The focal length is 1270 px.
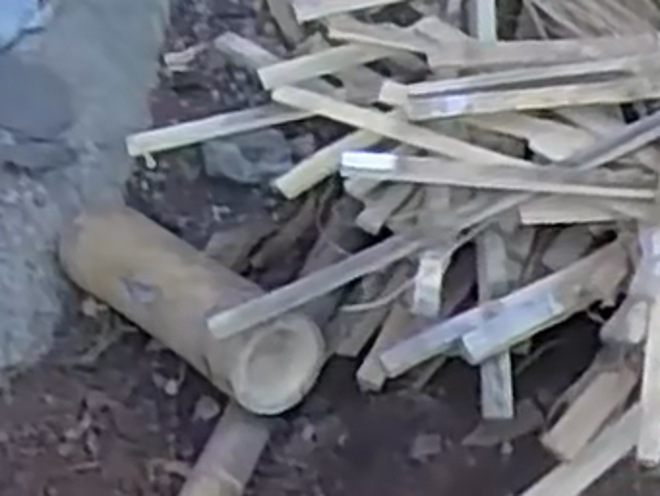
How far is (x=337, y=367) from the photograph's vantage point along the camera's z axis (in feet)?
3.345

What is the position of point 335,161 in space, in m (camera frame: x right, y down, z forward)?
(0.005, -0.069, 1.005)

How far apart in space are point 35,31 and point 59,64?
0.177 ft

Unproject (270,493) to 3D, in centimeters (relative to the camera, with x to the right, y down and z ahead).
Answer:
(-4.6, 18.7, 97.2)

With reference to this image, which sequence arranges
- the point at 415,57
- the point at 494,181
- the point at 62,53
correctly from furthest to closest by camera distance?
the point at 62,53 → the point at 415,57 → the point at 494,181

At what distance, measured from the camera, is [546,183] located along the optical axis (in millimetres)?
871

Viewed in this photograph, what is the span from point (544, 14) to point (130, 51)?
51.8 cm

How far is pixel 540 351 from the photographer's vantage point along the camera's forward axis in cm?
101.4

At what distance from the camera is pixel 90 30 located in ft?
4.466

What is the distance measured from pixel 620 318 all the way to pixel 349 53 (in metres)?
0.357

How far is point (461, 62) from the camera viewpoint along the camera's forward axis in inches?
37.66

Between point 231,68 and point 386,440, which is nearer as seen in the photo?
point 386,440

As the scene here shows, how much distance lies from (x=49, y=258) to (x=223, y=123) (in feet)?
0.641

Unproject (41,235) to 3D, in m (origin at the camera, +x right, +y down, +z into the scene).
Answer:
(-0.256, -0.011, 1.129)

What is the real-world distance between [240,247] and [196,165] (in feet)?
0.460

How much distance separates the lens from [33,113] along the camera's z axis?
121.6 centimetres

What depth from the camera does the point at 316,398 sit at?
1.007 metres

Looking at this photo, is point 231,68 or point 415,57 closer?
point 415,57

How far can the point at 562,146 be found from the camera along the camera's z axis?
92.3 cm

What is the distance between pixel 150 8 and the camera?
1402 millimetres

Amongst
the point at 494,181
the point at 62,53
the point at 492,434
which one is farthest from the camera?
the point at 62,53

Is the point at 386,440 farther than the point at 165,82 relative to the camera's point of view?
No

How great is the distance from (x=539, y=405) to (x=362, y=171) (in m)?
0.223
